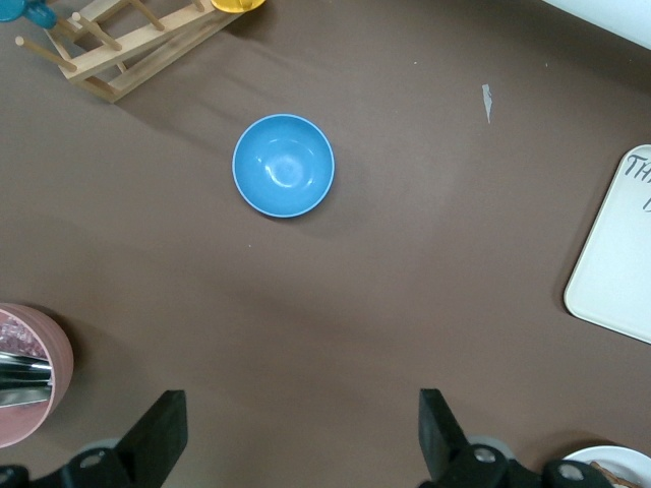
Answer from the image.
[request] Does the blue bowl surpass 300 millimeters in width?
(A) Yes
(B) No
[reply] (B) No
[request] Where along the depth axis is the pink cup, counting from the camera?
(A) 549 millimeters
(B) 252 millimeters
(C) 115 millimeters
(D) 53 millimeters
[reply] (A) 549 millimeters
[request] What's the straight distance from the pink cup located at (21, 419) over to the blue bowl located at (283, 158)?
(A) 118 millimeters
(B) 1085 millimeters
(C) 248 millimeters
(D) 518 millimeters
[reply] (D) 518 millimeters
